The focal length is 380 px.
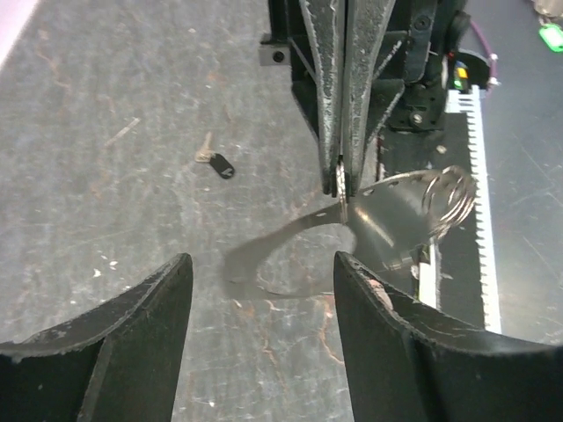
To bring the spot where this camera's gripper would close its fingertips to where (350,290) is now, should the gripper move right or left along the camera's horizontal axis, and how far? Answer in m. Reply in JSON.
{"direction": "right", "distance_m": 0.029}

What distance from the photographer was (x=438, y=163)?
494 millimetres

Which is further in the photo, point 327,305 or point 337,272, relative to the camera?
point 327,305

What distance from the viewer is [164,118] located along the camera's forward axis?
590 mm

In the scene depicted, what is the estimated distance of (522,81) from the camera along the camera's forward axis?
53.1cm

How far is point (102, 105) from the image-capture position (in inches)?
24.48

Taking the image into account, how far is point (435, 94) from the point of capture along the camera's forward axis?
527 millimetres

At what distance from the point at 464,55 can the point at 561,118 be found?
0.517 ft

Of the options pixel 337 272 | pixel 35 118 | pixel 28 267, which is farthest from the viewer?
pixel 35 118

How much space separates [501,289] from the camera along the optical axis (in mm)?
418

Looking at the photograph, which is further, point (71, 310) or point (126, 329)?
point (71, 310)

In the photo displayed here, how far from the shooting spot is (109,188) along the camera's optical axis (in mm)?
546

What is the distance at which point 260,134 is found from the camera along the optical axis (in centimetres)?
55.2

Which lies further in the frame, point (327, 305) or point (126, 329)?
point (327, 305)

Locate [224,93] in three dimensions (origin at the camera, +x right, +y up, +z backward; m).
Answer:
(-0.090, 0.185, -0.596)

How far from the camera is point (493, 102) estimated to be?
523mm

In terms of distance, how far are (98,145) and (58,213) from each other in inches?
4.77

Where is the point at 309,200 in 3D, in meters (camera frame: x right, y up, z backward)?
(0.035, 0.013, -0.496)

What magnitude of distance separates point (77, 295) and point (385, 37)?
1.581ft

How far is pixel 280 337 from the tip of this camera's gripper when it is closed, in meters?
0.306

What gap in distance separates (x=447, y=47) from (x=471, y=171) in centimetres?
15.4

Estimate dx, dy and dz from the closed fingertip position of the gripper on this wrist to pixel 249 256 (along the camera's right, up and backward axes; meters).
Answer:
(-0.033, -0.037, -0.325)

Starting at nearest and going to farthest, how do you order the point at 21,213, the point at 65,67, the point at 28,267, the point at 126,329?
the point at 126,329
the point at 28,267
the point at 21,213
the point at 65,67

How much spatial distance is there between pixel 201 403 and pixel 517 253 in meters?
0.387

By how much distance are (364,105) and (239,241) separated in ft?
1.234

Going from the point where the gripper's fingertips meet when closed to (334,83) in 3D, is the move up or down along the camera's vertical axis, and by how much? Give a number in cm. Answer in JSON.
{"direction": "up", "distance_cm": 6.1}

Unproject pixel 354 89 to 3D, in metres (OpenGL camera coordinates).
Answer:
(0.023, 0.039, -0.124)
